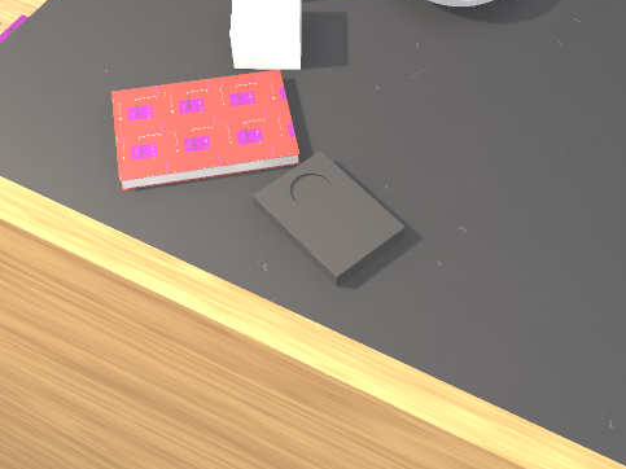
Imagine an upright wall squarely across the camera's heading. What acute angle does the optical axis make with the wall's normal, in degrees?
55 degrees
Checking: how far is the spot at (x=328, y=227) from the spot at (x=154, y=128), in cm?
23.6 cm
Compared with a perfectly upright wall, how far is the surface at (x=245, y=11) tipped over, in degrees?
90 degrees
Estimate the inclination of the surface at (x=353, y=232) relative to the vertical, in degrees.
90 degrees
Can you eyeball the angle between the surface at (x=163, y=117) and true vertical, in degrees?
90 degrees
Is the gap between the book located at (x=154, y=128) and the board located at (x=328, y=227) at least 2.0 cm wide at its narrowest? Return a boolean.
false
